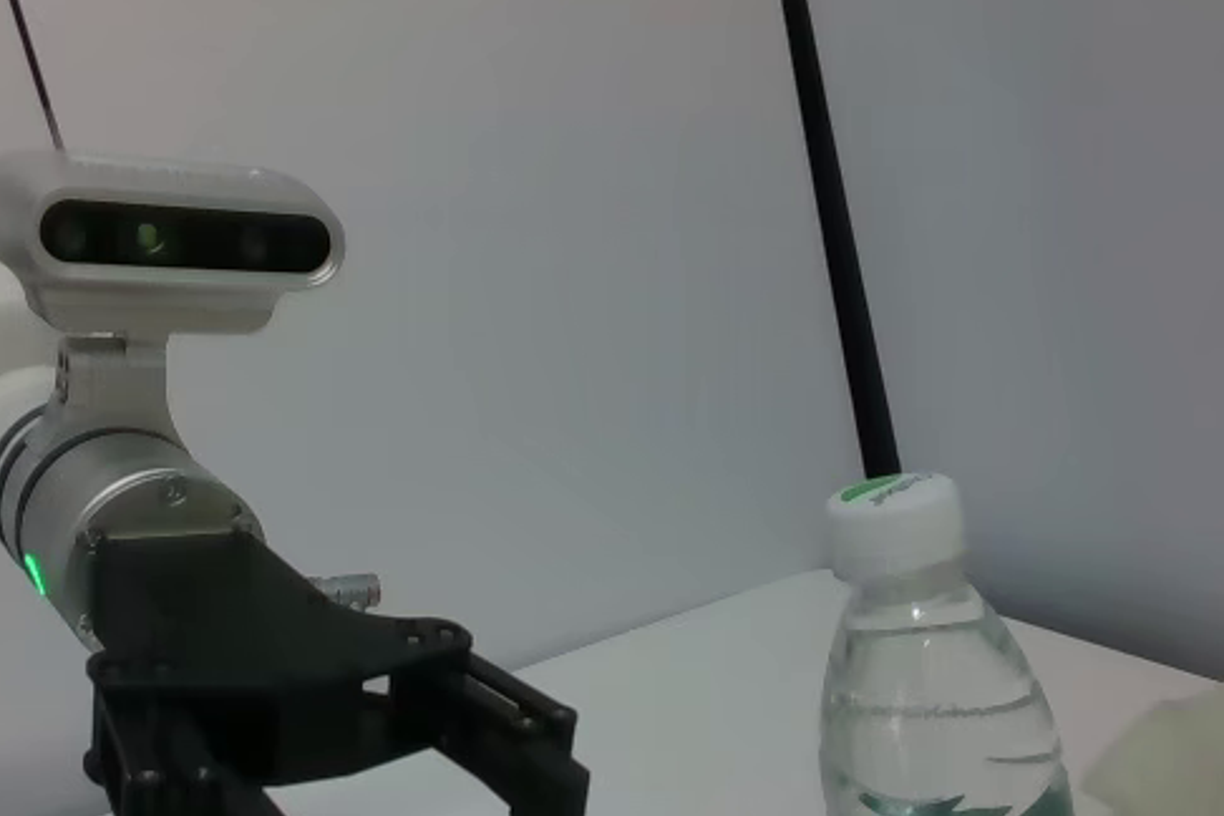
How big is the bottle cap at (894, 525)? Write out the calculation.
Physical span: about 3.0 cm
Edges: (833, 537), (962, 513)
Apparent span = sqrt((962 - 833)^2 + (537 - 513)^2) = 131 px
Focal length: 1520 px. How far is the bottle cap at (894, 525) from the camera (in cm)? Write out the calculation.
Depth = focal length * physical span / apparent span = 1520 * 3.0 / 131 = 34.8 cm
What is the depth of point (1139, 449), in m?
0.70
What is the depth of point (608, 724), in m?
0.76
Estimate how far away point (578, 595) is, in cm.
88.0
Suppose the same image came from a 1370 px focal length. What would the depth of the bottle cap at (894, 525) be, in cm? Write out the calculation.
Depth = focal length * physical span / apparent span = 1370 * 3.0 / 131 = 31.4 cm
